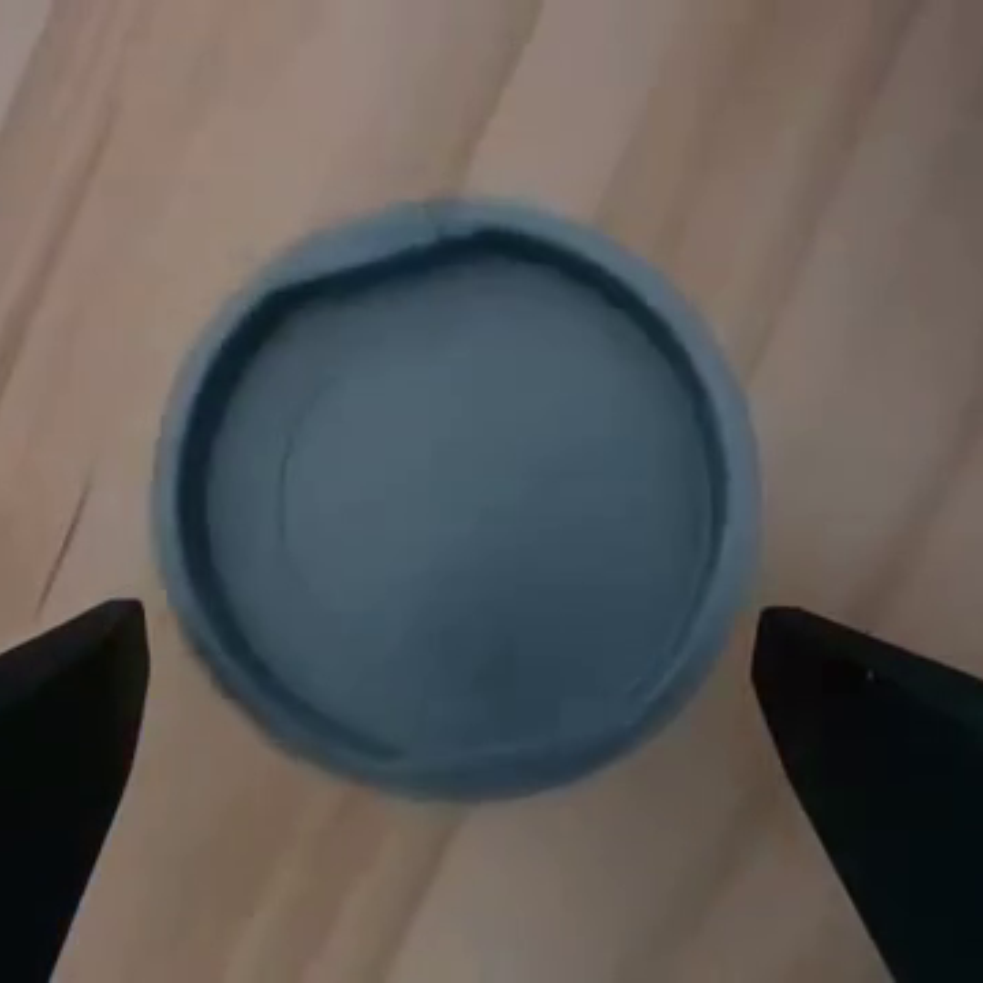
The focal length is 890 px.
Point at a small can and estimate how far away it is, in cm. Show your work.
Pixel: (451, 492)
Edge pixels: (154, 501), (754, 501)
Span in the image = 754 - 154 = 600 px
Real span ≈ 6.4 cm
Distance = focal length × real span / span in the image = 890 × 6.4 / 600 = 9.5 cm
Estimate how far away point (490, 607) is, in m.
0.096
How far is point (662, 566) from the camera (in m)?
0.091
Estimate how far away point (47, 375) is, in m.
0.168
